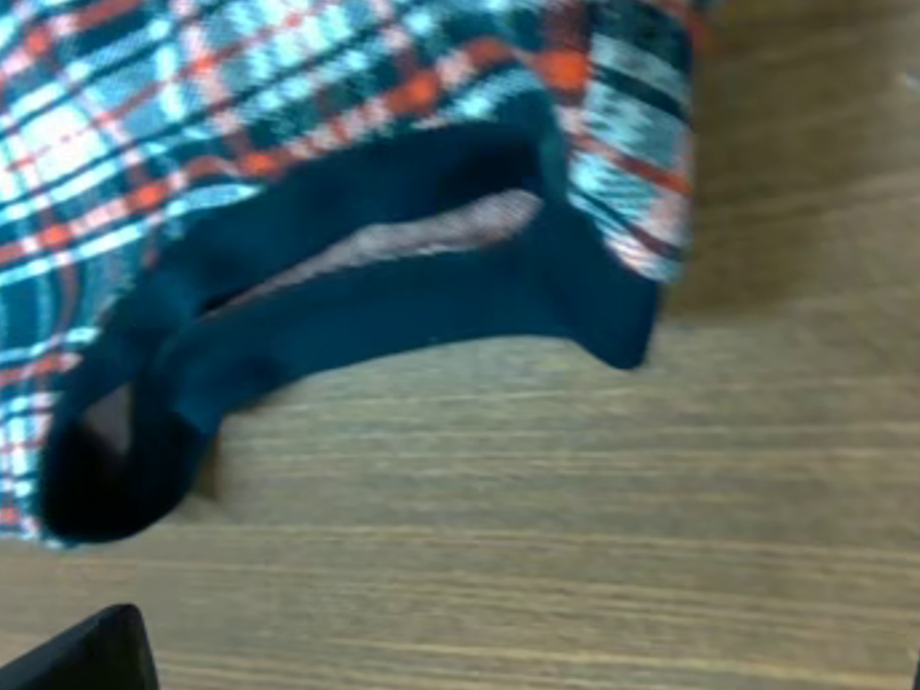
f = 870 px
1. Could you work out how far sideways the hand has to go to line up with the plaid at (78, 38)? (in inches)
Left: 3.9 inches.
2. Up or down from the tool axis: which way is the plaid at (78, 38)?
Up.
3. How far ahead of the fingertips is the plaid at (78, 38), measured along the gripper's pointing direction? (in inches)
About 4.4 inches.
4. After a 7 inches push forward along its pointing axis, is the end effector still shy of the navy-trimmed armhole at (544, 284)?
No.
